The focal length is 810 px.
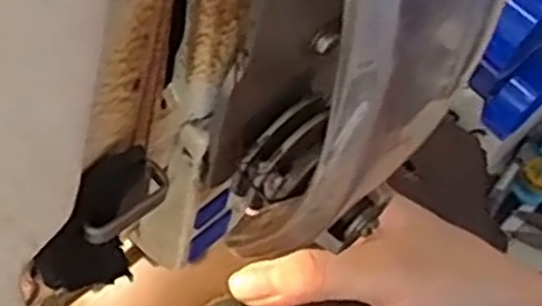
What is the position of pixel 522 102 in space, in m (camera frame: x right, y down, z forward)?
(0.050, -0.010, 0.161)

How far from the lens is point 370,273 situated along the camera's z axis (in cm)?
29.9

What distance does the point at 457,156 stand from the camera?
44.5cm

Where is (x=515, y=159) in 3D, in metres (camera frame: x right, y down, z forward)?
(0.165, 0.004, 0.548)

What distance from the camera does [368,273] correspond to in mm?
299

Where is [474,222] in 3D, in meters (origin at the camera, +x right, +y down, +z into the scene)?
(0.116, 0.040, 0.463)

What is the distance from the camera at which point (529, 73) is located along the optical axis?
15.9 centimetres

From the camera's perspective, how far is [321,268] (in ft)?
0.972

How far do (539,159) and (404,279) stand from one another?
0.867 ft

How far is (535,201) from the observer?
0.537m

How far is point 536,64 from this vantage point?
0.159m

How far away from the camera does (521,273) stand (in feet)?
1.121

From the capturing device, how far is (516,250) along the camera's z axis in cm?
52.6
